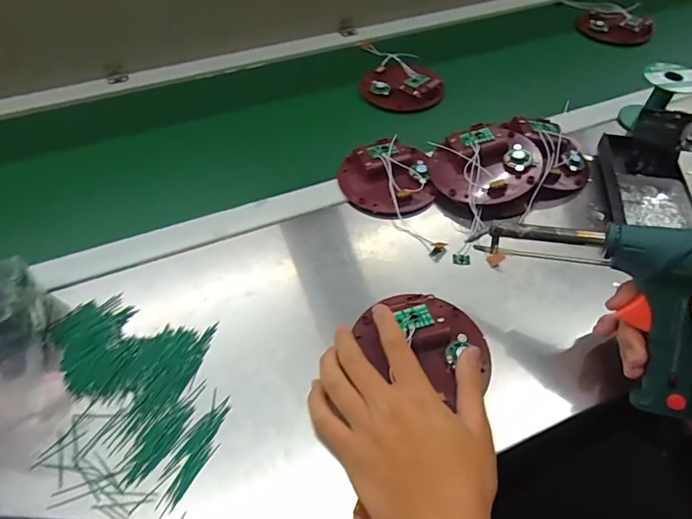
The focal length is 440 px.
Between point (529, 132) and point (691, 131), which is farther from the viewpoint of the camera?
point (529, 132)

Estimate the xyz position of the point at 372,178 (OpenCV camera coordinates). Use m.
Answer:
(0.031, -0.095, 0.516)

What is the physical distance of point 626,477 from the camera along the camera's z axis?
0.49 meters

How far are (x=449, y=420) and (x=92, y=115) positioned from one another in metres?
0.66

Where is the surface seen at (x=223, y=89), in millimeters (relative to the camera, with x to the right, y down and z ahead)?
(-193, -268, 695)

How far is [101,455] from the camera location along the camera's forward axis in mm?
342

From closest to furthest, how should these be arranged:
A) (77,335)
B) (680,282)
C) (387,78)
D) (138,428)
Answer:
1. (680,282)
2. (138,428)
3. (77,335)
4. (387,78)

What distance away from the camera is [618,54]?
2.480 feet

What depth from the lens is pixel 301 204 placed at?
507 mm

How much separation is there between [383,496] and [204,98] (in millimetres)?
627

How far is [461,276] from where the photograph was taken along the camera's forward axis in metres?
0.45

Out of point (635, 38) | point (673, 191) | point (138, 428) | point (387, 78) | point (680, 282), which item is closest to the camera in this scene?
point (680, 282)

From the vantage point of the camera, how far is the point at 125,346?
39.1 centimetres

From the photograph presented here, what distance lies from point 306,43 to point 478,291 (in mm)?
525

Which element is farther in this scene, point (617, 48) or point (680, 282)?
point (617, 48)

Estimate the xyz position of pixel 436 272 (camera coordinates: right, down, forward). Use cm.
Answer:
(9.5, 1.4, 46.0)

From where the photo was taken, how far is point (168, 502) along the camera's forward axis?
1.060 ft

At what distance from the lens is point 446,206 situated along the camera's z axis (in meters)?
0.51

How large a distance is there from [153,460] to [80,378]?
0.10 meters

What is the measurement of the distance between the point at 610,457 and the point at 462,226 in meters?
0.31

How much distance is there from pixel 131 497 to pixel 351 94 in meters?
0.64

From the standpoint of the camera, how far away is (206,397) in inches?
14.55

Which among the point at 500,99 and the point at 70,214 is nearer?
the point at 70,214
